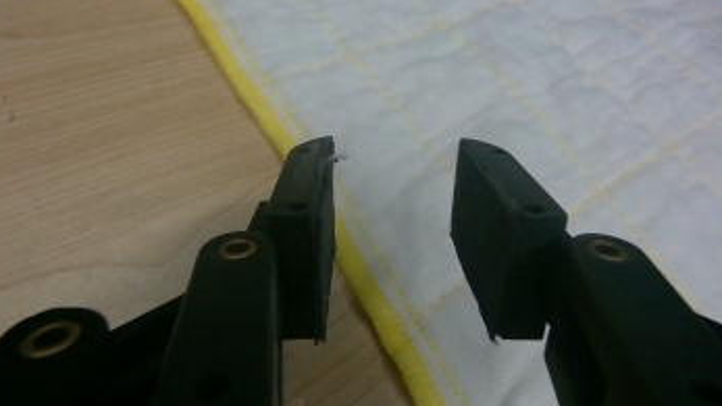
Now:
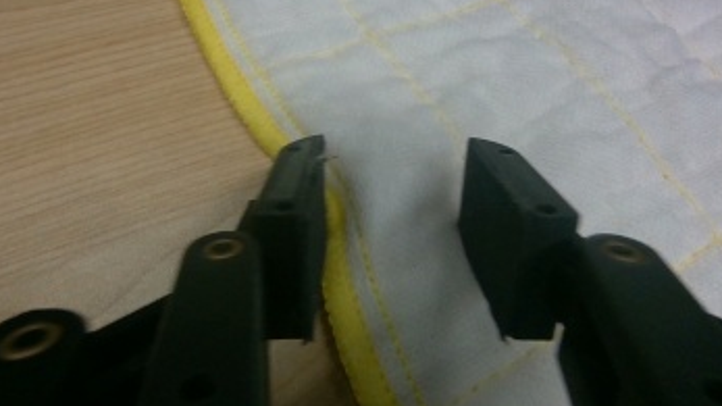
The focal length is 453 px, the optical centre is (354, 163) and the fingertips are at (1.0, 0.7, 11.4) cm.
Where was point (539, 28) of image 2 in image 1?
[472, 49]
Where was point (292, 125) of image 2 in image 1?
[293, 126]
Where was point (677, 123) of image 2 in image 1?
[569, 115]
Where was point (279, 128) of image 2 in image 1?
[285, 126]
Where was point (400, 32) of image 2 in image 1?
[370, 51]
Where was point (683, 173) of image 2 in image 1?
[574, 149]
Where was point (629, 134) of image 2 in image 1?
[538, 122]
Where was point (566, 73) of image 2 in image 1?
[493, 82]
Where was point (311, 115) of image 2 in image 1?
[308, 119]
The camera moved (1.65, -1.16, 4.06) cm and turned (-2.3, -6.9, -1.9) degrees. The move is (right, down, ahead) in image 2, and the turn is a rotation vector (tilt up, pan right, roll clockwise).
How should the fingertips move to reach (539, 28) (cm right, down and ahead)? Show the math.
In image 1: (472, 49)
Lens distortion: small
Corrected for the turn = (472, 49) rotated by (2.3, 6.9, 1.9) degrees = (538, 29)
Parallax in x = 538 - 539 = -1 px, too small to triangulate
Depth by eye ≈ 14.7 cm
Right of the camera = (x - centre x) * depth / focal length = (539 - 354) * 14.7 / 453 = 6.0 cm
Down from the camera = (y - centre y) * depth / focal length = (28 - 163) * 14.7 / 453 = -4.4 cm
Offset = (right, down, depth) - fingertips = (6.0, -4.4, 14.7) - (1.0, 0.7, 11.4) = (5.0, -5.1, 3.3) cm
Is that point where the fingertips would close? no
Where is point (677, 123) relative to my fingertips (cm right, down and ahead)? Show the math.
In image 1: (569, 115)
Lens distortion: small
Corrected for the turn = (569, 115) rotated by (2.3, 6.9, 1.9) degrees = (644, 101)
Parallax in x = 644 - 677 = -33 px
Pixels from centre = 644 - 354 = 290 px
Depth = (focal length * move right - pixels from centre * move ahead) / parallax = (453 * 1.65 - 290 * 4.06) / (-33) = (747.45 - 1177.4) / (-33) = -429.95 / (-33) = 13.0 cm
Right of the camera = (x - centre x) * depth / focal length = (677 - 354) * 13.0 / 453 = 9.3 cm
Down from the camera = (y - centre y) * depth / focal length = (123 - 163) * 13.0 / 453 = -1.1 cm
Offset = (right, down, depth) - fingertips = (9.3, -1.1, 13.0) - (1.0, 0.7, 11.4) = (8.3, -1.8, 1.6) cm
Is that point where the fingertips would close? no
